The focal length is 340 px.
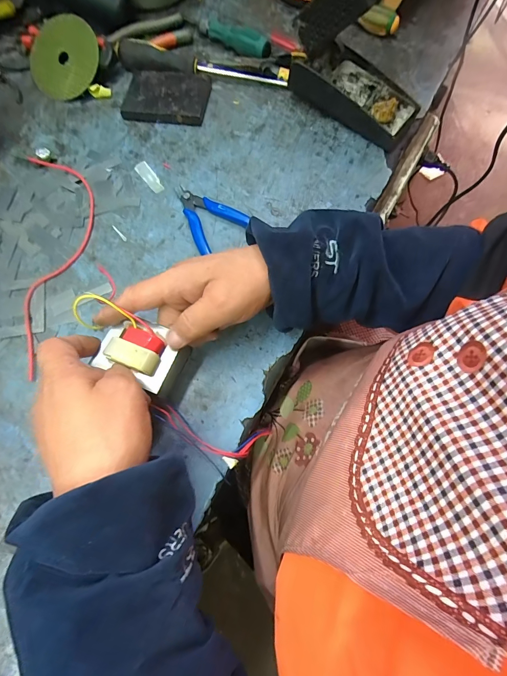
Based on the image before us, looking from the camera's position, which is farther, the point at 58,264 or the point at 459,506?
the point at 58,264

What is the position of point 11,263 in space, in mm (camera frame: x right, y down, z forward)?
(-269, -82, 381)

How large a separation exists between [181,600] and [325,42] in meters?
0.555

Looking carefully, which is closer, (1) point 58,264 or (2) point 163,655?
(2) point 163,655

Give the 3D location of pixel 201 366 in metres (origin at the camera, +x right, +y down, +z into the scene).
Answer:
(-0.052, 0.029, 0.344)

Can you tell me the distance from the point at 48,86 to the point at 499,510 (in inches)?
25.60

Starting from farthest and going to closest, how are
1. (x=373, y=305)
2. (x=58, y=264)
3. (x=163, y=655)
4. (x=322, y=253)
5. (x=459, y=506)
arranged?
(x=58, y=264) > (x=373, y=305) > (x=322, y=253) > (x=163, y=655) > (x=459, y=506)

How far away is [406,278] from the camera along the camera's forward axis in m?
0.314

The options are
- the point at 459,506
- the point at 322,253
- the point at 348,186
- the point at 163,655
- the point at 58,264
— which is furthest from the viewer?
the point at 348,186

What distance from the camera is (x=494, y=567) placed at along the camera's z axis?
129 mm

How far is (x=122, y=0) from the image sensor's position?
48.9 centimetres

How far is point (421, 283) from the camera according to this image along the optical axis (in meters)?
0.313

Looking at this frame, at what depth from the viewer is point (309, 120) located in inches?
18.05

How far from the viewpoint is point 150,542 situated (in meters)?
0.186

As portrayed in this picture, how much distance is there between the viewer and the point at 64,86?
0.465 metres

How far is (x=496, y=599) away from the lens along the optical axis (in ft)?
0.401

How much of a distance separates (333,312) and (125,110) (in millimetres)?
386

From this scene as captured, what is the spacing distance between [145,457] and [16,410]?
0.642 ft

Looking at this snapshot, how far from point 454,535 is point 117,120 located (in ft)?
1.829

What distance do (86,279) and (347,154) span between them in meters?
0.355

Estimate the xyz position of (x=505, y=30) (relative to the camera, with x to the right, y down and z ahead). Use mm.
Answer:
(1233, -1498, 1677)

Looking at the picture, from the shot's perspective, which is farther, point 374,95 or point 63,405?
point 374,95

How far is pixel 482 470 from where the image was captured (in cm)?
14.7
